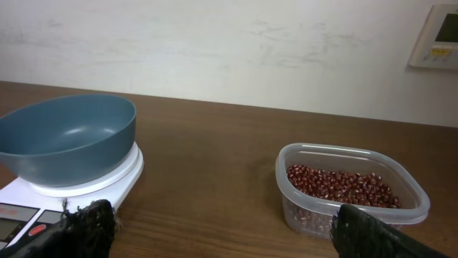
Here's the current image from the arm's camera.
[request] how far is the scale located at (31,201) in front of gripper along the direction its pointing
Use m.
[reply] 0.145 meters
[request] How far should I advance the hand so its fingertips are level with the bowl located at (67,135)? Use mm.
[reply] 253 millimeters
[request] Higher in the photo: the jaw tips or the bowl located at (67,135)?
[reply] the bowl located at (67,135)
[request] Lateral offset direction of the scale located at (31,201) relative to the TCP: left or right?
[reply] left
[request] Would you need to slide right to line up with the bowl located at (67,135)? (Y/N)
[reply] N
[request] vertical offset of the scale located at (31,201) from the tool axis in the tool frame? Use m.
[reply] 0.127 meters down
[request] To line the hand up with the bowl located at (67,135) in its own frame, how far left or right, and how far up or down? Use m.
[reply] 0.253 meters left, then 0.090 meters down
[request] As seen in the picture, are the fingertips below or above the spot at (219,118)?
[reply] below
